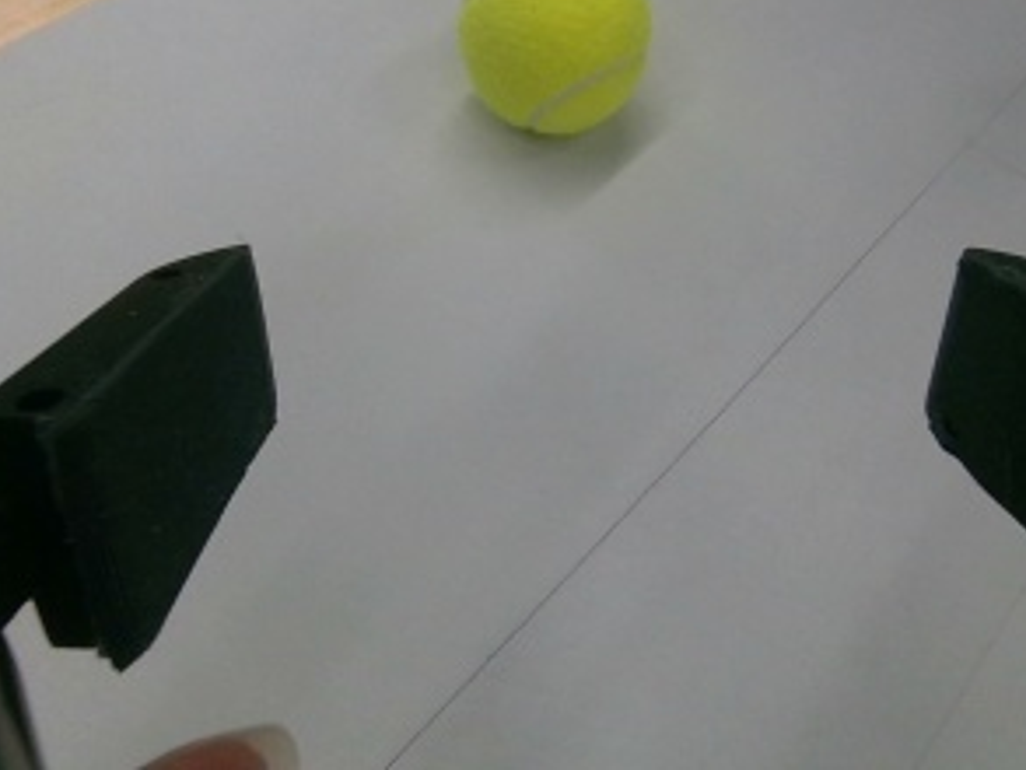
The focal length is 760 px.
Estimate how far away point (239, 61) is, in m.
0.297
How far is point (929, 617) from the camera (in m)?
0.202
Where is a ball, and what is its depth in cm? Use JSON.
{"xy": [558, 22], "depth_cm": 23.2}
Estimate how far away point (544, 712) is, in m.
0.186
